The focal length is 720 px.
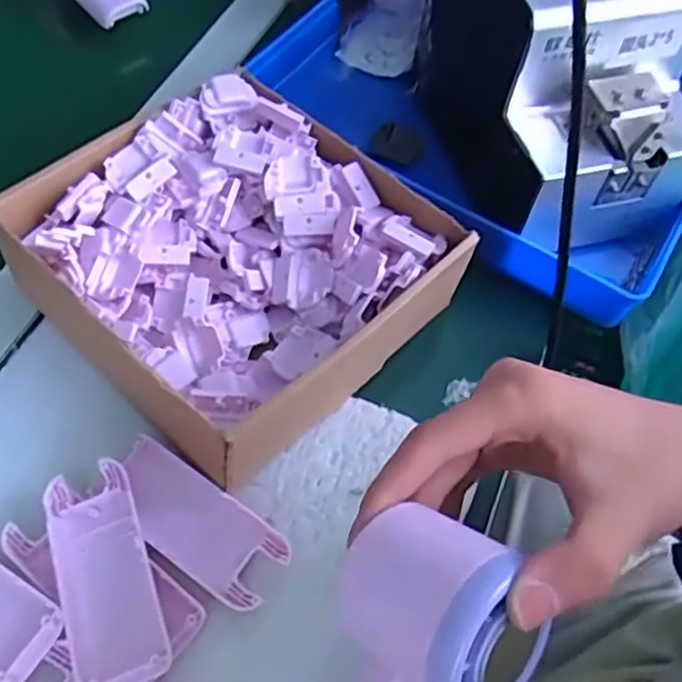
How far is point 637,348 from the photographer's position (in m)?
0.601

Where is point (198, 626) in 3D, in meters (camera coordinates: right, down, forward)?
(-0.068, 0.137, 0.344)

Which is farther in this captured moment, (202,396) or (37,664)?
(202,396)

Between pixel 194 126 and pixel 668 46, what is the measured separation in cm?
29.2

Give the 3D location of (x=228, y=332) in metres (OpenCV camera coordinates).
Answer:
(-0.065, -0.005, 0.413)

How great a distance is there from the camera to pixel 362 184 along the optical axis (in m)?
0.443

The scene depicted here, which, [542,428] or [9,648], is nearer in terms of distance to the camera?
[542,428]

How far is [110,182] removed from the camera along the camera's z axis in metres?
0.418

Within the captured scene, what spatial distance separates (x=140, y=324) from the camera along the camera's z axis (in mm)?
415

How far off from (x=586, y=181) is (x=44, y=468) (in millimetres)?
352

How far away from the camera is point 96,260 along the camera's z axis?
0.409 meters

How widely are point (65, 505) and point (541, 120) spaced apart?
350 mm

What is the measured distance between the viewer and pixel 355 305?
0.400 m

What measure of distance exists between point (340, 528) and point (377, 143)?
284mm

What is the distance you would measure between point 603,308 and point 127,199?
11.84 inches

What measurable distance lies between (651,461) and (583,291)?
205mm

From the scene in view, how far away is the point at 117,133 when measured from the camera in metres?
0.429

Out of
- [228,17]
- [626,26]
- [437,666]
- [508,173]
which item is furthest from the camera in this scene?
[228,17]

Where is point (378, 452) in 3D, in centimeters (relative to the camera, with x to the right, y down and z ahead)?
(2.1, 6.3, 41.0)

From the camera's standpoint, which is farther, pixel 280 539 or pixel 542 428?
pixel 280 539

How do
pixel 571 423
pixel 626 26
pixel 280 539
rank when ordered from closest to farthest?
1. pixel 571 423
2. pixel 280 539
3. pixel 626 26

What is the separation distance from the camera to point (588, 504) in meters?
0.247

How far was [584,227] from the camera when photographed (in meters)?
0.478
